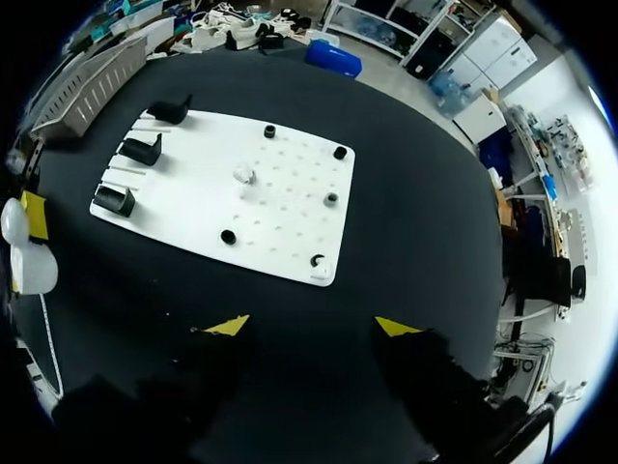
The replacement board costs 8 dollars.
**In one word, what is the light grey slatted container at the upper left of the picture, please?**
Basket

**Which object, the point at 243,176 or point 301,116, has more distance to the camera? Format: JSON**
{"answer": "point 301,116"}

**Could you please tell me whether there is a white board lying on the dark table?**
Yes, a white board is lying on the dark table.

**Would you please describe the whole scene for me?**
A wide-angle view looks over a dark table holding a white board with rows of holes and several small black, grey and white pieces on it. Two dark gripper fingers with yellow parts show near the bottom. Around the table are a plastic basket, a pile of assorted items, and shelves and equipment in a cluttered workspace.

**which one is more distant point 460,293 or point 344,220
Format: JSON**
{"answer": "point 460,293"}

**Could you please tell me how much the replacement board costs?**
The replacement board costs 8 dollars.

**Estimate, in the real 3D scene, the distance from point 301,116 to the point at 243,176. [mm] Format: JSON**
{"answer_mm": 124}

